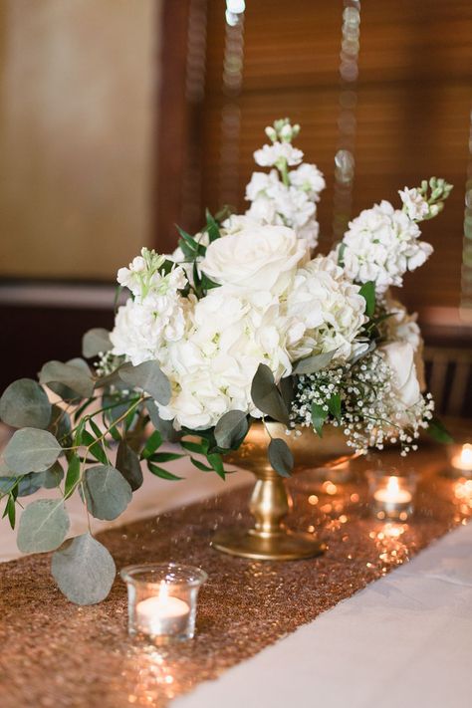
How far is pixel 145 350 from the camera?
1.10 metres

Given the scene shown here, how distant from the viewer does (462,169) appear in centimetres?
342

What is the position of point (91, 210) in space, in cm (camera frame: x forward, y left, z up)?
(412, 67, 66)

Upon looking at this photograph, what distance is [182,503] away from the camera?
156cm

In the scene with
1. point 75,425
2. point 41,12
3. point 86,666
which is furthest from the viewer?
point 41,12

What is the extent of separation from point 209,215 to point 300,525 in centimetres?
53

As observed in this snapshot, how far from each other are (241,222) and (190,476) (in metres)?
0.70

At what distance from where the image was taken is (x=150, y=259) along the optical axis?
1048mm

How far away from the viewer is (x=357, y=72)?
3.59 metres

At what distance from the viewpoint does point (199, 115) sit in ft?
12.6

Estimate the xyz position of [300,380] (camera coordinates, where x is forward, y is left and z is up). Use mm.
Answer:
(1136, -81, -34)

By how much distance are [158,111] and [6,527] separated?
2.84 m

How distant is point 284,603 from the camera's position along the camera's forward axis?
105 centimetres

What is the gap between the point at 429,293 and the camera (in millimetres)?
3492

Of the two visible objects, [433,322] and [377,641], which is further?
[433,322]

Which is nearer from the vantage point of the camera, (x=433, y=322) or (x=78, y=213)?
(x=433, y=322)

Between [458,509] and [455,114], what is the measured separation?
221 cm

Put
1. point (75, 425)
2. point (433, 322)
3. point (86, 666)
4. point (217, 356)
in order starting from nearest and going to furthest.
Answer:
point (86, 666), point (217, 356), point (75, 425), point (433, 322)

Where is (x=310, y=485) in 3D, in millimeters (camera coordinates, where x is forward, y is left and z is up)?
(1740, -144, -255)

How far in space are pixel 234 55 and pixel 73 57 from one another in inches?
31.6

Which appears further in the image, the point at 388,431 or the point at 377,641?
the point at 388,431

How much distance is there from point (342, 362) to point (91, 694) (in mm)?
529

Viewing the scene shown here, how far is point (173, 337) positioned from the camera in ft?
3.54
